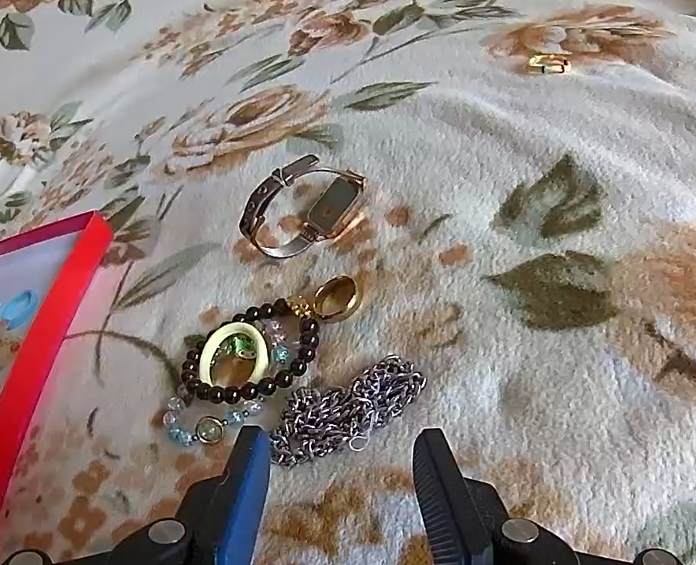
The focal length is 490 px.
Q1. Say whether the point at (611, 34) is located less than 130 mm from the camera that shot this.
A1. Nope.

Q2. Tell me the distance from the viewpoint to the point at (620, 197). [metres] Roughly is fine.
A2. 0.20 m.

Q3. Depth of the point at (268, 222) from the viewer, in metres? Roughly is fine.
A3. 0.28 m.

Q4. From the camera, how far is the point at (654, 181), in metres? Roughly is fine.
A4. 0.20 m.

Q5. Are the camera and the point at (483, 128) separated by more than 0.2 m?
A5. Yep.

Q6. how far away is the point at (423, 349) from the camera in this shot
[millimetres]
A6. 186 mm.

